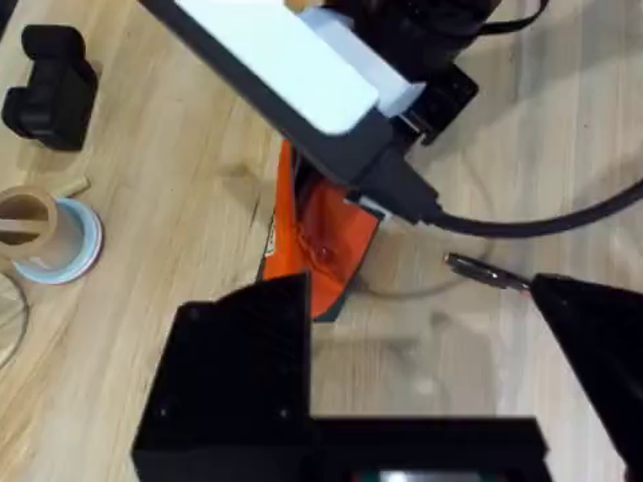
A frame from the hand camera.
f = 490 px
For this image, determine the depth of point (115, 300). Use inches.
~16.9 inches
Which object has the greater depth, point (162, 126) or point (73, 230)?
point (162, 126)
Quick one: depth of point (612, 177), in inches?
~17.8 inches
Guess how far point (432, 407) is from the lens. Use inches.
~15.6 inches
